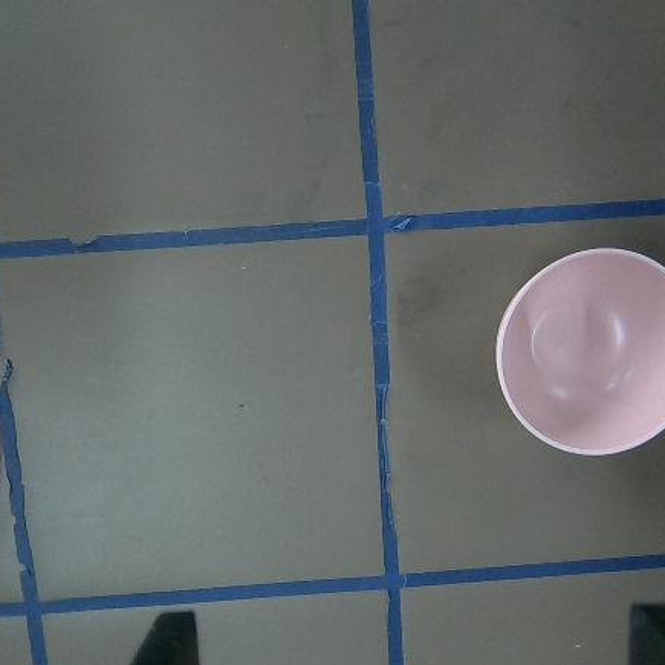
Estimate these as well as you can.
In your own frame, how far and which ways do you need to move to touch the bowl at pixel (x=600, y=343) in inches? Answer: 5.6 inches right, 1.7 inches up, 11.9 inches forward
